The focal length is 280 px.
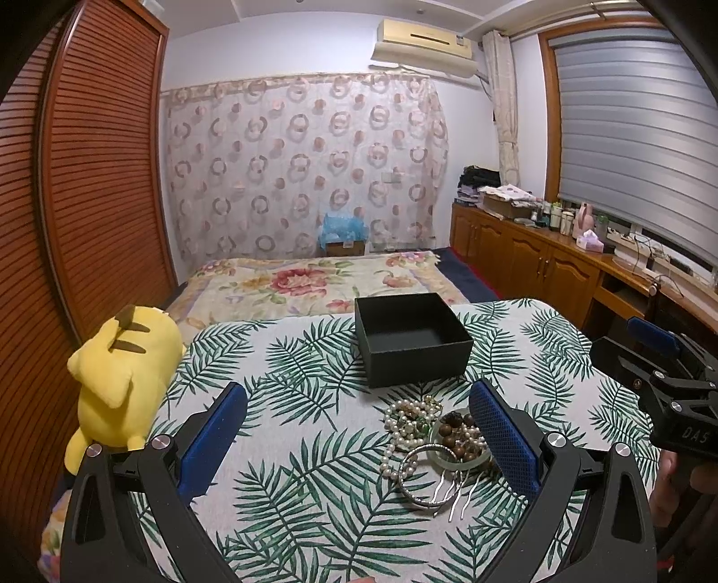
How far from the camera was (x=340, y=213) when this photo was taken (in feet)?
6.981

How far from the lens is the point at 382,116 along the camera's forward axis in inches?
70.58

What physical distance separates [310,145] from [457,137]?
1.241 m

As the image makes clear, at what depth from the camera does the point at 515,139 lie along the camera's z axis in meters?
1.668

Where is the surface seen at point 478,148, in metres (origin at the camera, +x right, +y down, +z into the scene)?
(1.068, -1.395, 2.000)

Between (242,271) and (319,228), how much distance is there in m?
0.968

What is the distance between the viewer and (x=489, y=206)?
5.800ft

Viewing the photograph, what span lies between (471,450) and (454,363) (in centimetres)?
11.8

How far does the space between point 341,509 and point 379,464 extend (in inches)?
2.29

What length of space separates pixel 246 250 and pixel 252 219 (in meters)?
0.260

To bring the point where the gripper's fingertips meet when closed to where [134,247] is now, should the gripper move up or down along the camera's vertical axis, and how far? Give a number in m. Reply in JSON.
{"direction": "up", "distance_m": 0.264}

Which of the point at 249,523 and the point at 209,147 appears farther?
the point at 209,147

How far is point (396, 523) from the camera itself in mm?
174

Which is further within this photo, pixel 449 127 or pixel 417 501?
pixel 449 127

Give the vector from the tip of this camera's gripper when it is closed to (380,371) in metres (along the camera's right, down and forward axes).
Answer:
(0.025, 0.040, 0.172)

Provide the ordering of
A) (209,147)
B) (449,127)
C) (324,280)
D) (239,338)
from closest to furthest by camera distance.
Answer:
(239,338) → (324,280) → (209,147) → (449,127)

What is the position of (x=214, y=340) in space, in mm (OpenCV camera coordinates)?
(-229, 56, 395)

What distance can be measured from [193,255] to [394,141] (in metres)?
1.881

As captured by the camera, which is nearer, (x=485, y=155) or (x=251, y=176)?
(x=251, y=176)

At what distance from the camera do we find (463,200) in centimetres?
212.4

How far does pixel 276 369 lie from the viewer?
1.133 ft

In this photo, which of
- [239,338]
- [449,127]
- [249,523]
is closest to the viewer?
[249,523]

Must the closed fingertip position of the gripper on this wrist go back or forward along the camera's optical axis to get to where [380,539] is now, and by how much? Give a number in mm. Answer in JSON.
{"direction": "forward", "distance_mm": 31}

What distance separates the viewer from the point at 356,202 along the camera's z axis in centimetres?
210.6

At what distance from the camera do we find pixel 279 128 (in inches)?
66.96

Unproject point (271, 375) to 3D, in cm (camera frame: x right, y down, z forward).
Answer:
(-11.1, 9.0, 33.5)

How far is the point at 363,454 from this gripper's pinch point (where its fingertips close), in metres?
0.154
